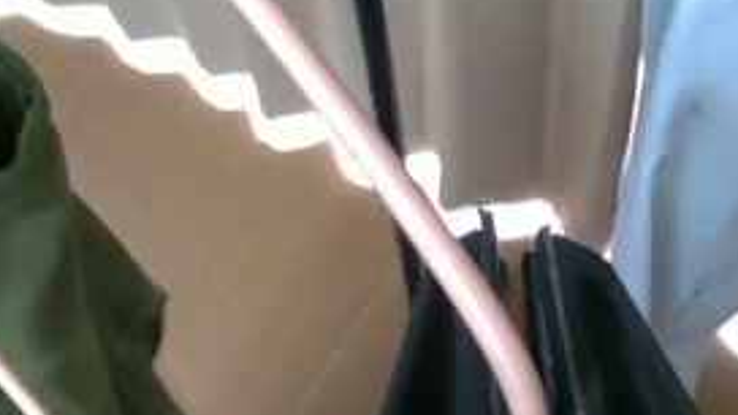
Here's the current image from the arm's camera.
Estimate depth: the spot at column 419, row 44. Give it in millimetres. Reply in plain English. That's 882 mm.
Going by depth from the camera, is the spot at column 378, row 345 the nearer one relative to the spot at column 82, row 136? Yes.
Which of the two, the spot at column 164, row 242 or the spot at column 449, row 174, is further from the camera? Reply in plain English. The spot at column 164, row 242 is further.
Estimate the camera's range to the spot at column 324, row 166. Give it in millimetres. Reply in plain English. About 1276 mm from the camera.
